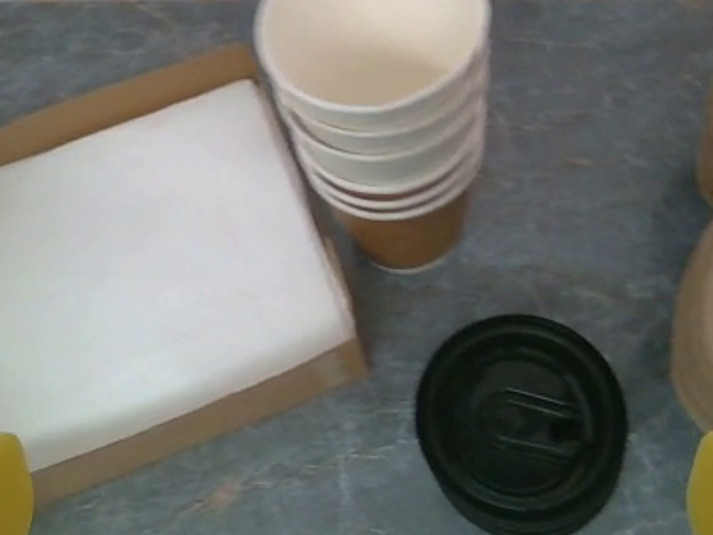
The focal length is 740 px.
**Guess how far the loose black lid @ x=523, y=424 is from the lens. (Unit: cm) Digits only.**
32.9

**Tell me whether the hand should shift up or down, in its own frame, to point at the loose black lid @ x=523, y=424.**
down

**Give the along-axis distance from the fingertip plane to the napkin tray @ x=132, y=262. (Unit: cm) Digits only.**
28.5

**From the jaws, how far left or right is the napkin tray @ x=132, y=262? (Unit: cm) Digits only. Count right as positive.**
-12.6

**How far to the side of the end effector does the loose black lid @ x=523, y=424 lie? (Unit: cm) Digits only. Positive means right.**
+7.5

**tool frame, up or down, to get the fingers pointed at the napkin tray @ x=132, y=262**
down

